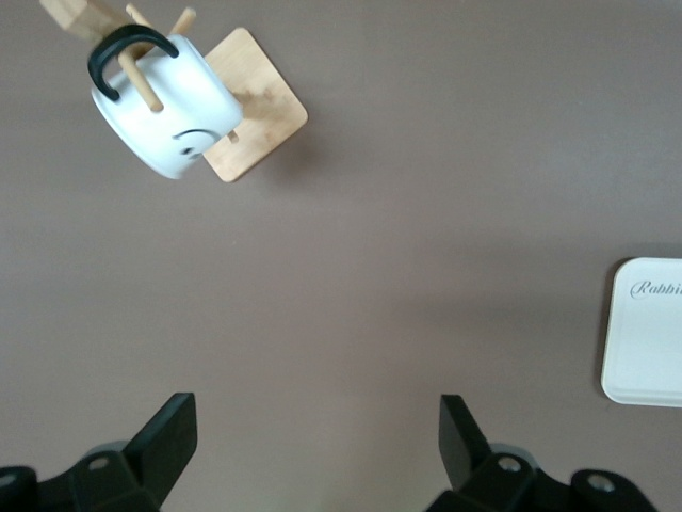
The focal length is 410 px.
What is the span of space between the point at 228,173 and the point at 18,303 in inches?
16.83

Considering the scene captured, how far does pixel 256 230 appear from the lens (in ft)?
2.07

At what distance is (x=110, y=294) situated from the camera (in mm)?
666

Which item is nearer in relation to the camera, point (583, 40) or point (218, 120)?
point (218, 120)

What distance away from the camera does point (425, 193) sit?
60.2cm

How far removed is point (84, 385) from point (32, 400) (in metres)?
0.10

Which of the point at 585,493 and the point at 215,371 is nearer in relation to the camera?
the point at 585,493

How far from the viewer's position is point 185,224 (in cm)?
63.8

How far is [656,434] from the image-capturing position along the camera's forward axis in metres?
0.62

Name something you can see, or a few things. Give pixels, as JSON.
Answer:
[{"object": "cup", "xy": [160, 117]}]

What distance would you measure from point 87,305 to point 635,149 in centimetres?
86.3

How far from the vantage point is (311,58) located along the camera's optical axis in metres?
0.59

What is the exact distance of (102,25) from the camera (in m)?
0.30

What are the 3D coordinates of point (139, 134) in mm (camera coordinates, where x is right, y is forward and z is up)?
(-165, 329, 101)

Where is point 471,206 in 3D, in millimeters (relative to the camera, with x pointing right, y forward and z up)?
(185, 599, 79)

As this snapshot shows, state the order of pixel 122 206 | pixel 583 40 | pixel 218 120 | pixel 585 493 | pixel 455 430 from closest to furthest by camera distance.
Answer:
1. pixel 585 493
2. pixel 455 430
3. pixel 218 120
4. pixel 583 40
5. pixel 122 206

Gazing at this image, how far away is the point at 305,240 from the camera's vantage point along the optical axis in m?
0.63

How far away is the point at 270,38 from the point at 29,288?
558 millimetres
